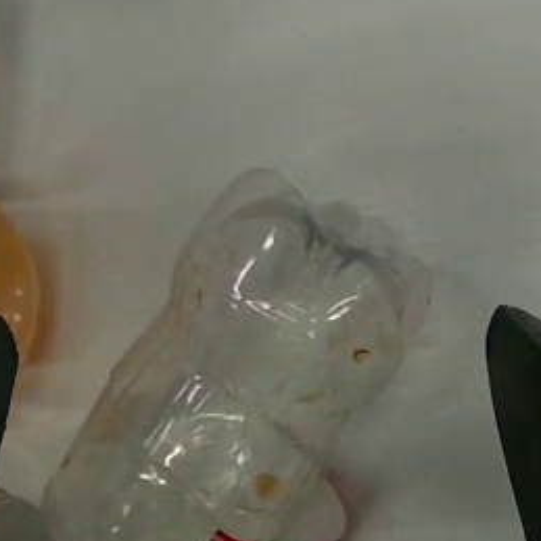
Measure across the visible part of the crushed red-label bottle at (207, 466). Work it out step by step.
Real size ≈ 7.2 cm
Edge pixels: (94, 403), (338, 540)
Size in the image = √((338 − 94)² + (540 − 403)²) = 280 px
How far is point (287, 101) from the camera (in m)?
0.26
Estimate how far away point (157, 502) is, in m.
0.20
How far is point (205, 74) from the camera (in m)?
0.27
